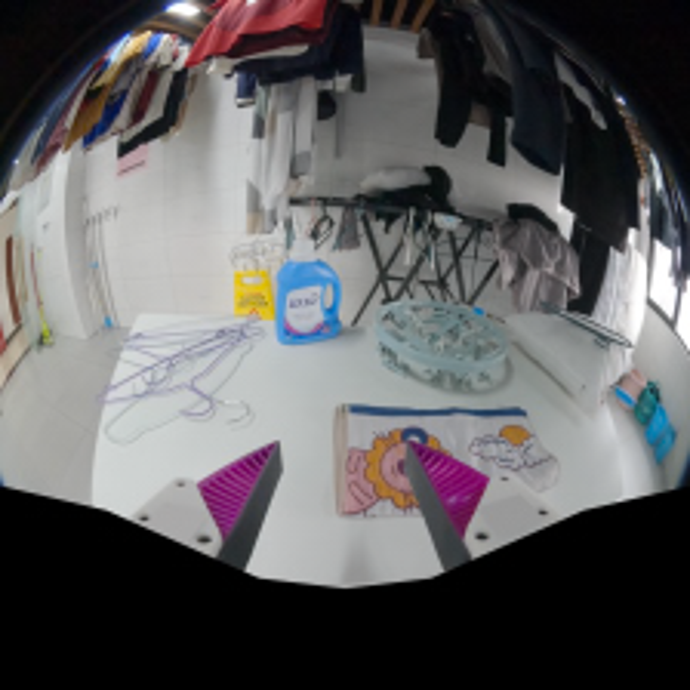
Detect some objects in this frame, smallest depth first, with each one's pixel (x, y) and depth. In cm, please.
- cartoon zipper pouch: [371, 442]; 37.0 cm
- blue detergent bottle: [303, 315]; 58.3 cm
- gray shirt: [537, 266]; 94.6 cm
- yellow caution sign: [254, 294]; 152.8 cm
- black folding drying rack: [392, 284]; 164.4 cm

